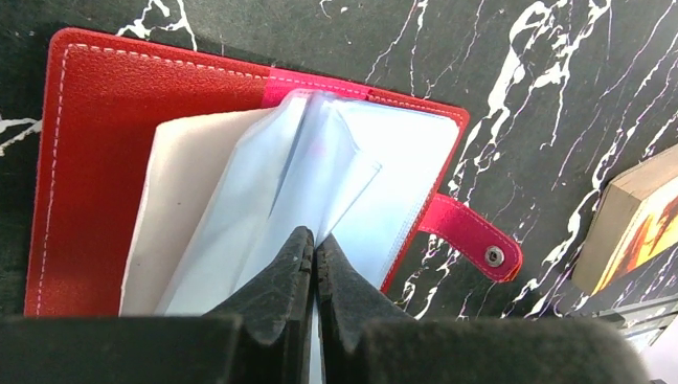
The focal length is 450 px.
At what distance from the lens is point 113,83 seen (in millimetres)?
120

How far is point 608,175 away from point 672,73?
0.232 feet

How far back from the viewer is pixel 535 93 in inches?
8.68

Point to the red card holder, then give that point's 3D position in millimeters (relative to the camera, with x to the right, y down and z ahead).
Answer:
(95, 140), at (-69, -15, 125)

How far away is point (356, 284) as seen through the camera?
0.098 m

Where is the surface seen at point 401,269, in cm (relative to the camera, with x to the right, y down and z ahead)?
(3.3, 4.1, 24.3)

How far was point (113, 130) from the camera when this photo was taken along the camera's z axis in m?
0.126

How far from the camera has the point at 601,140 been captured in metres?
0.278

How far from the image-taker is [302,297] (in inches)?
3.74

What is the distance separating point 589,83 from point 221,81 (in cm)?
19.7

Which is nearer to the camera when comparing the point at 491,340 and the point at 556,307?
the point at 491,340

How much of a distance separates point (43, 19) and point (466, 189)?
192 mm

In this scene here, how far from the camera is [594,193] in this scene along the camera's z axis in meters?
0.313

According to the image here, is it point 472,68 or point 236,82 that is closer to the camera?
point 236,82

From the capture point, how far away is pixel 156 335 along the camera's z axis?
33mm

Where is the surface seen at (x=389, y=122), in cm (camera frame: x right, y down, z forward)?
(1.9, -2.6, 17.2)

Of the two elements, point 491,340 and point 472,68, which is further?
point 472,68

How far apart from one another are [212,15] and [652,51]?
0.247 metres
